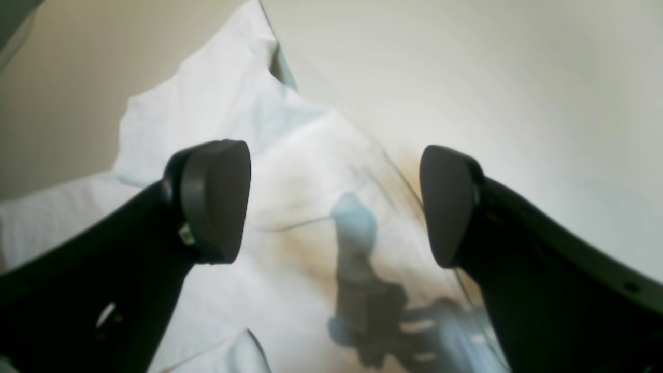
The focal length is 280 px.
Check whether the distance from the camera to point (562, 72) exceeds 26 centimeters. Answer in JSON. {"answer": false}
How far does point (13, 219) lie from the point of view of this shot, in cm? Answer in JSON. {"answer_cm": 40.2}
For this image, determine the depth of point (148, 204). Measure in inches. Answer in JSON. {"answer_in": 2.7}
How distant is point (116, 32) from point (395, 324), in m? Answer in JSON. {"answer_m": 0.440}
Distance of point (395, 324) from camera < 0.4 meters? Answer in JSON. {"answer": true}
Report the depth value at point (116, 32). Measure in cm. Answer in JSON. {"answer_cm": 34.1}
